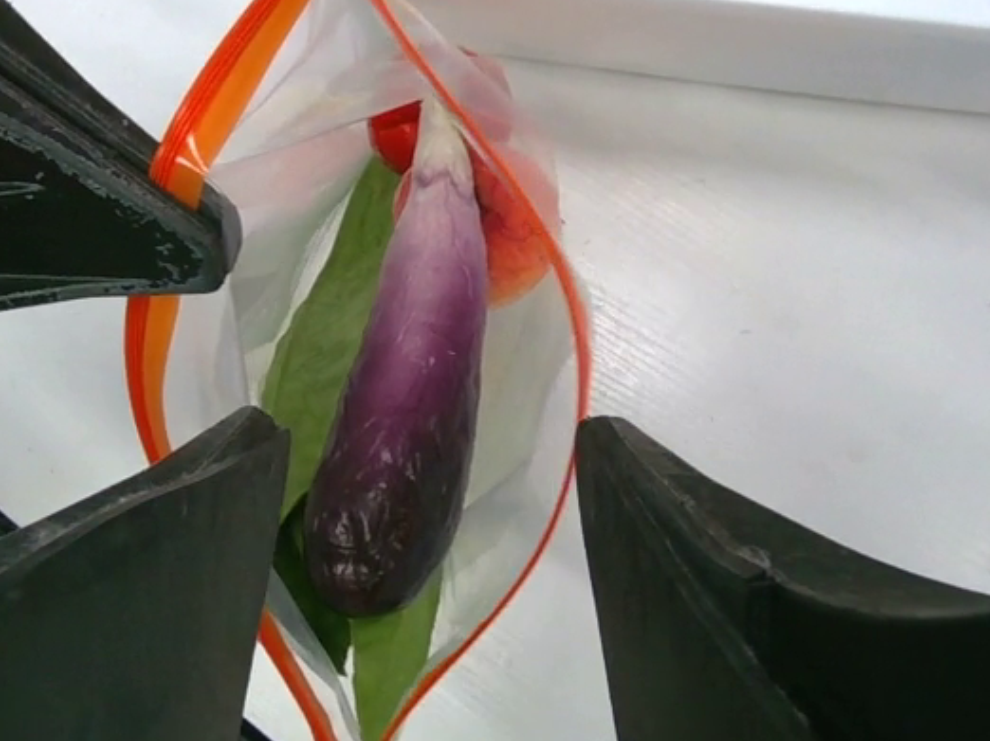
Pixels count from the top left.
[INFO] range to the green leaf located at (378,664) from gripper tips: 11 centimetres
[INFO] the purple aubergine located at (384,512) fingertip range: 7 centimetres
